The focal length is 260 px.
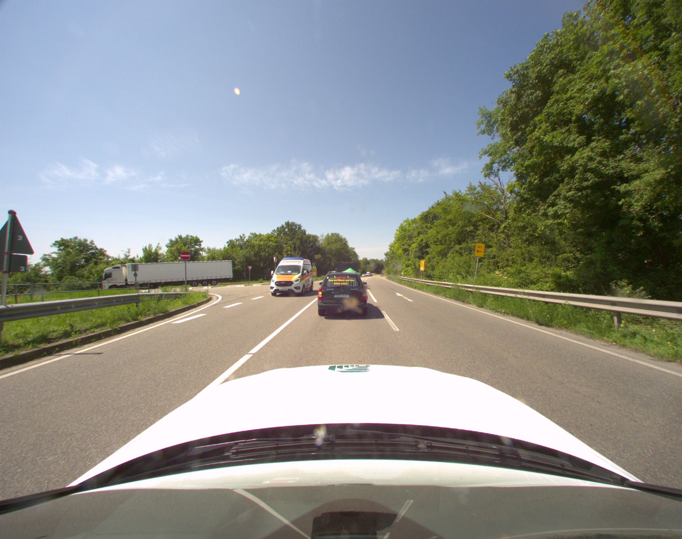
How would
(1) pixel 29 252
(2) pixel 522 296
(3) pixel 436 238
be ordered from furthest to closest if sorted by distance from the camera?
(3) pixel 436 238 → (2) pixel 522 296 → (1) pixel 29 252

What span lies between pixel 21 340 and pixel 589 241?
16133mm

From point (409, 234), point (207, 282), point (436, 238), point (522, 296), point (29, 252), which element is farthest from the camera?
point (409, 234)

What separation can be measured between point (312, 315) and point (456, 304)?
6408mm

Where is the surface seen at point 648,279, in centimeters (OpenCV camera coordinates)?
(1016, 39, 855)

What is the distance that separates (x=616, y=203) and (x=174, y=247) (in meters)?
58.1

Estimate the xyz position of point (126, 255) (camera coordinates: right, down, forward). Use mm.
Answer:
(-41001, -2233, 47745)

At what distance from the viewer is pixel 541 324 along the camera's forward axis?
675cm

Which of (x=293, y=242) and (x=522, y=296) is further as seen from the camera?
(x=293, y=242)

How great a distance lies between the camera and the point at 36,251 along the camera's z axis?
498cm

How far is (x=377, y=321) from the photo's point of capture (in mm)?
7524

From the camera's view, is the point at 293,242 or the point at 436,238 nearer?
the point at 436,238

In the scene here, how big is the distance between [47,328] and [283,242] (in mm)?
61971

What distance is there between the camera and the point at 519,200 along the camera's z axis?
1007cm

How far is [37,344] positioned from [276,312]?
5456mm

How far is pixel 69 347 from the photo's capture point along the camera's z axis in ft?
17.2

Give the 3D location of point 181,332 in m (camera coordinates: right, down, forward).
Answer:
(-4.15, 1.61, 6.44)

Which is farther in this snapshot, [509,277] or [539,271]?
[509,277]

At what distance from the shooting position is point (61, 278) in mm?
42209

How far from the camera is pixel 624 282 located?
732 centimetres

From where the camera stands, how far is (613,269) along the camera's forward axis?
350 inches

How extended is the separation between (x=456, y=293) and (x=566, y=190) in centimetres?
579

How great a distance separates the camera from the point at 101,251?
48366mm
